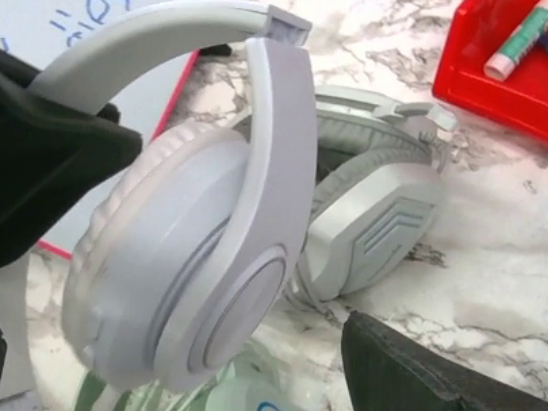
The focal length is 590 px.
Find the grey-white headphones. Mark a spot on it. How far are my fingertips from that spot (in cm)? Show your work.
Where the fingertips would meet: pixel (169, 327), depth ≈ 14.9 cm
Grey-white headphones: pixel (375, 200), depth ≈ 37.5 cm
Ahead = object depth - fingertip depth = 37.5 - 14.9 = 22.6 cm
Right of the fingertips ≈ 12.4 cm
Down from the fingertips ≈ -5.2 cm
Distance = sqrt(ahead^2 + right^2 + down^2) = sqrt(22.6^2 + 12.4^2 + (-5.2)^2) = 26.3 cm
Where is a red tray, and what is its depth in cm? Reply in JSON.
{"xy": [539, 87], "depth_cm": 44.5}
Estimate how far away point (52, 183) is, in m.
0.208
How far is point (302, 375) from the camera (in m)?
0.457
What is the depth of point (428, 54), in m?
0.509
